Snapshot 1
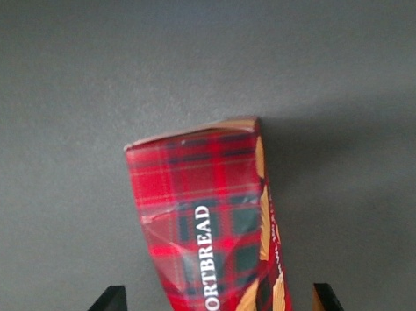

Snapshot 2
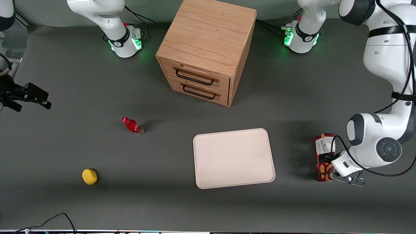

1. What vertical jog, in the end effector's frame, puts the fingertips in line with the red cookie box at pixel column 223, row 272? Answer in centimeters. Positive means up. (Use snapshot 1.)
+3.3
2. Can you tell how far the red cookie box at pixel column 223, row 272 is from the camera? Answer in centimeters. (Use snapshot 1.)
10.5
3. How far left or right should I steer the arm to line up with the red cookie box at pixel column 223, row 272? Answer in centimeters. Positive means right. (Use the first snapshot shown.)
+0.6
